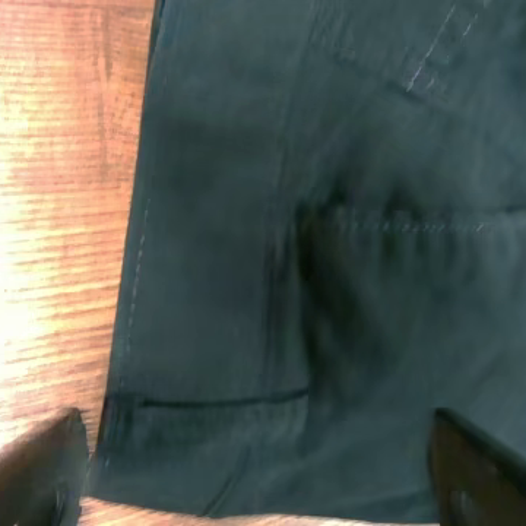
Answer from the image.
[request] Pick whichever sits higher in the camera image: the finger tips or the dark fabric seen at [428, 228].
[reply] the dark fabric seen at [428, 228]
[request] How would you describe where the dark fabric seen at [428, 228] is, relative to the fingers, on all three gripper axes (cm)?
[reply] right by 6.9, up by 0.0, forward by 11.0
